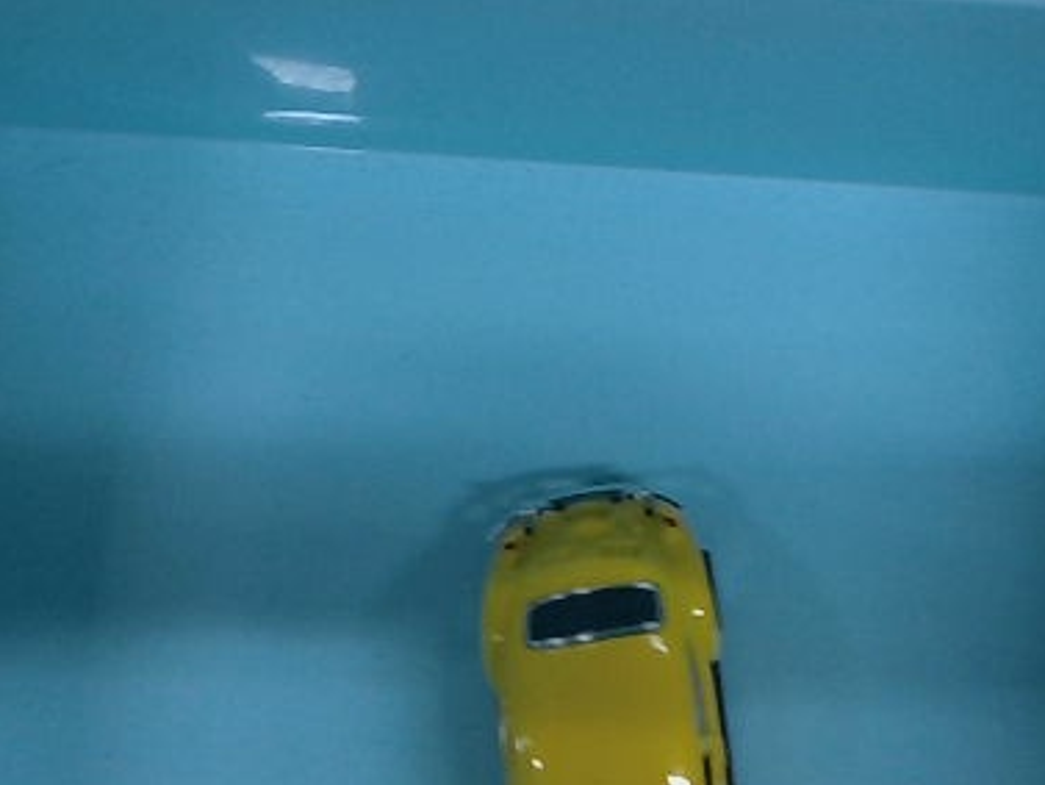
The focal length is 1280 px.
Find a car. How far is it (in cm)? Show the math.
Location: (602, 631)
Edges: (502, 749), (725, 723)
Apparent size = √((725 - 502)² + (749 - 723)²) = 225 px
Actual size ≈ 4.2 cm
Depth = focal length · actual size / apparent size = 1280 · 4.2 / 225 = 23.9 cm
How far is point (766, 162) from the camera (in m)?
0.274
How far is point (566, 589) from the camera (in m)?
0.241
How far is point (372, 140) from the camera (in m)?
0.276
